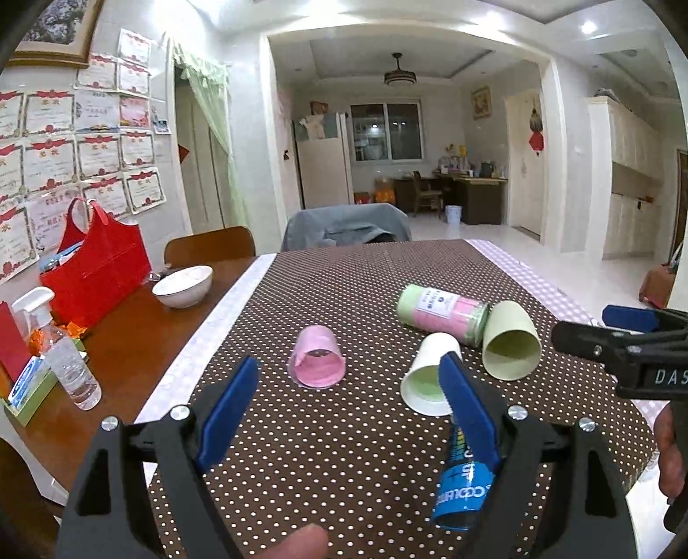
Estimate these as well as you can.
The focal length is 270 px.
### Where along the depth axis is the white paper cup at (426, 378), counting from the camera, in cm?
28.0 cm

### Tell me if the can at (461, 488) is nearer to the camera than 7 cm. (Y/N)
N

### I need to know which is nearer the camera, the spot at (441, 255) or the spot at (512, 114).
The spot at (441, 255)

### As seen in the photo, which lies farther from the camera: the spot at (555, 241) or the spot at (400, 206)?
The spot at (400, 206)

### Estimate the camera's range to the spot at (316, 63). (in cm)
310.1 cm

